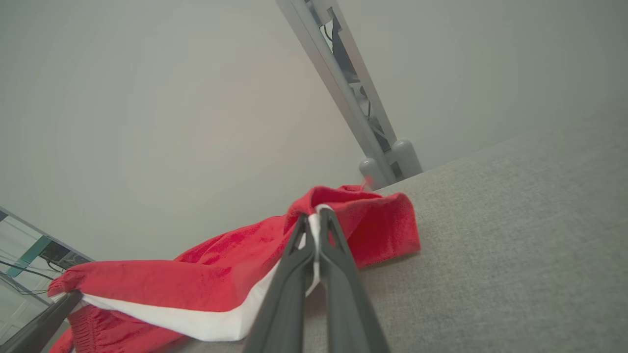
Question: Of the point at column 375, row 110 and the point at column 555, row 219, which has the smaller depth?
Answer: point at column 555, row 219

Question: Where along the depth axis is the point at column 250, row 26, counting from the camera? Use centimetres. Just the number.
Answer: 36.3

Question: Let me check the distance from the point at column 230, row 101 to the point at column 250, row 26. Use centimetres. Just the number.
Answer: 13.0

Question: What's the length of the vector from the point at column 168, row 25 to the point at column 553, row 202? Use centimetres. Just the number.
Answer: 50.7

Question: Estimate the camera's range to the point at column 397, row 44. Use centimetres. Just the number.
Answer: 36.9

Question: 60 cm — is the point at column 168, row 25 closer than that to the camera? Yes or no?
Answer: Yes.

Question: Quick one: depth of the point at column 553, row 202? Use centimetres. Just the number.
Answer: 15.5

Question: How much is the distance from the point at column 375, row 110 to the point at column 397, row 44? Use centimetres. Just the number.
Answer: 11.0

